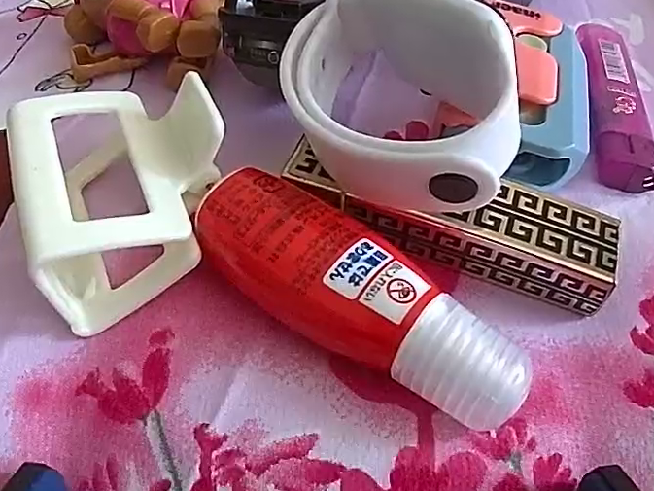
Moving the gold patterned box located at 533,243 away from the photo's centre by pushing: which side is the pusher on, right or left?
left
If a photographer sorted just the brown toy dog and the white ribbed cap located at 458,362 into near and far layers, would the white ribbed cap located at 458,362 go in the background or the foreground?
the foreground
To push the brown toy dog toward the purple lighter, should I put my hand on the right or left side of the brown toy dog, as seen from the camera?
left
Advising a photographer using on-camera flash on two matching objects: which risks being overexposed, the white ribbed cap located at 458,362 or the purple lighter?
the white ribbed cap
Suppose a toss meant for the purple lighter hit the white ribbed cap located at 458,362 instead. Did it go wide to the left or right of the target, as seen by the camera?
left
If the white ribbed cap located at 458,362 were shoved straight away from the brown toy dog, which way would it slide in the camera's view, left or right?
right
